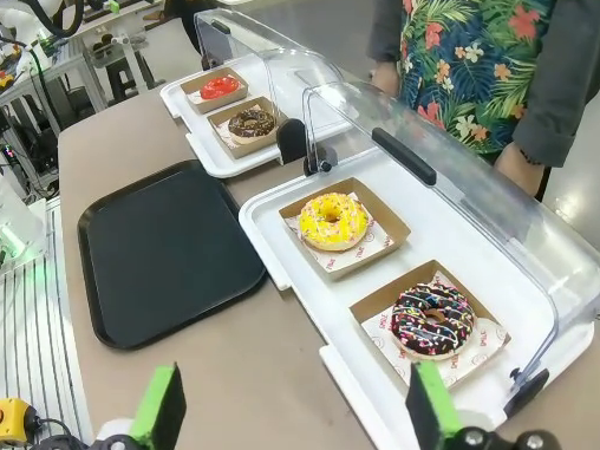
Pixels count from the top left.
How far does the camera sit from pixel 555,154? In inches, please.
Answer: 21.4 inches
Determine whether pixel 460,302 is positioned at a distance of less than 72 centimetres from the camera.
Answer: yes
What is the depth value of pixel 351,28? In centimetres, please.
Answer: 153.8 centimetres
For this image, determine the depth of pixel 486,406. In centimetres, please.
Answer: 39.3 centimetres
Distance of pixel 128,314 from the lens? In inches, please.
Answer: 21.7 inches
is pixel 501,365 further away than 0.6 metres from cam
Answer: no
